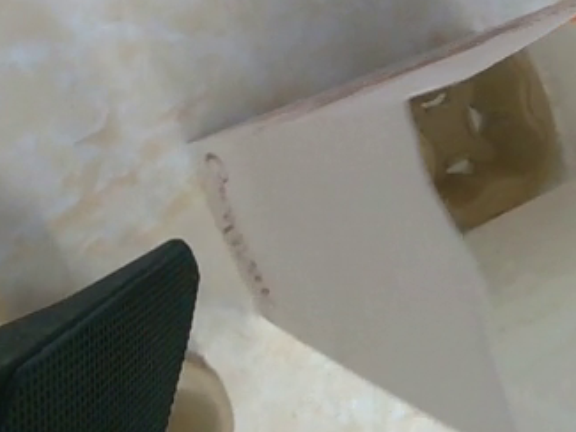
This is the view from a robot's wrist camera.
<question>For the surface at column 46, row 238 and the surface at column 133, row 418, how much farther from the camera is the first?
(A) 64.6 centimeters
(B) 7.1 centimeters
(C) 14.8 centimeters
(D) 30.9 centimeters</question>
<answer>(D) 30.9 centimeters</answer>
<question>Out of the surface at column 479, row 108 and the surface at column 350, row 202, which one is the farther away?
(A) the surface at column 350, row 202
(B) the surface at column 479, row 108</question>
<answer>(B) the surface at column 479, row 108</answer>
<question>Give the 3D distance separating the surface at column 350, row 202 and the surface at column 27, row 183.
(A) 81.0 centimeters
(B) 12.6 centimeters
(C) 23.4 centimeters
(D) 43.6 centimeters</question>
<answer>(C) 23.4 centimeters</answer>
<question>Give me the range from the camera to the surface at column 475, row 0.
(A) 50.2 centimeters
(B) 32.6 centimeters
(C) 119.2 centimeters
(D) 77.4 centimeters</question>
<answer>(A) 50.2 centimeters</answer>
